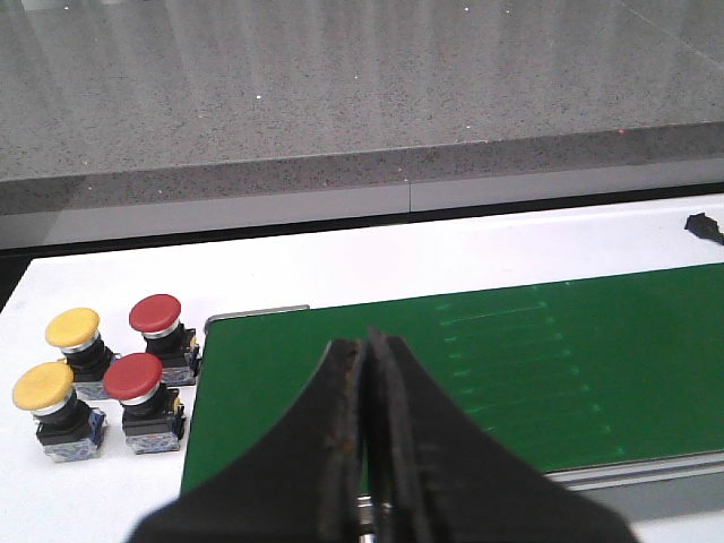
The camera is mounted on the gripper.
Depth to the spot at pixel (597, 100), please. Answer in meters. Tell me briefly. Somewhere near 0.609 m.
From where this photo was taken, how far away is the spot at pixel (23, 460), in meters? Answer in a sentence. That's 0.411 m.
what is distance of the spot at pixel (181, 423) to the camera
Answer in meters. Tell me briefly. Looks like 0.414 m.
